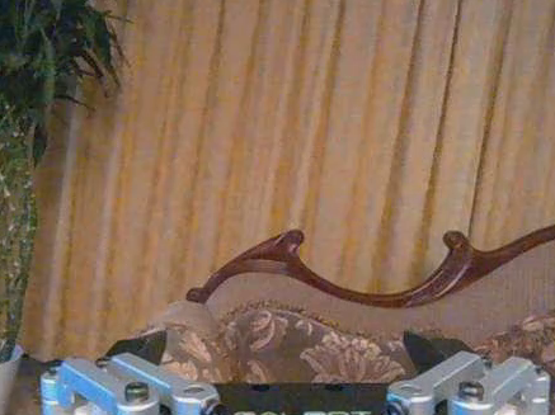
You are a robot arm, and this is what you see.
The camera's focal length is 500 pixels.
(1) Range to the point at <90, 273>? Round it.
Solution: Maybe 90 inches.
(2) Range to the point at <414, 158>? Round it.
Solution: Maybe 88 inches.
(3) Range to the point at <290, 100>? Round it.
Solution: Maybe 88 inches.
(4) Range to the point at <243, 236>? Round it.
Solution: Maybe 90 inches.
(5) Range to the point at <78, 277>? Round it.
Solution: Maybe 90 inches.
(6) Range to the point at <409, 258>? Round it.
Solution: Maybe 88 inches.
